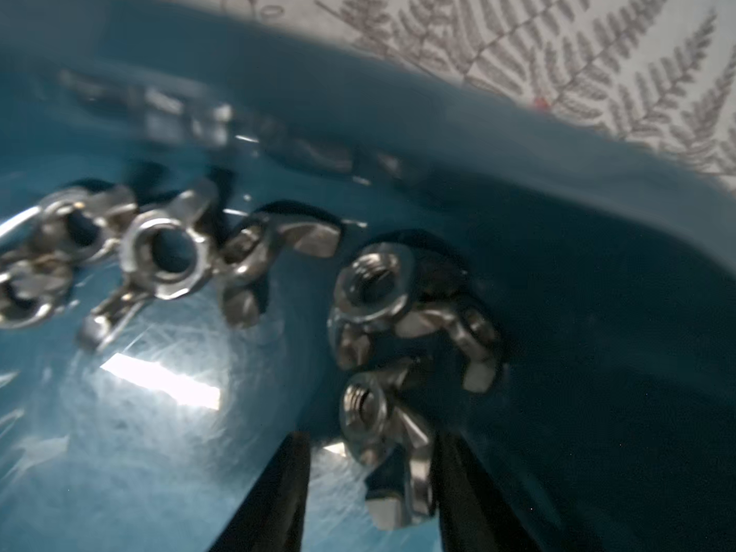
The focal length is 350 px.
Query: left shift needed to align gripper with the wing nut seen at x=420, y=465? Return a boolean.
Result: False
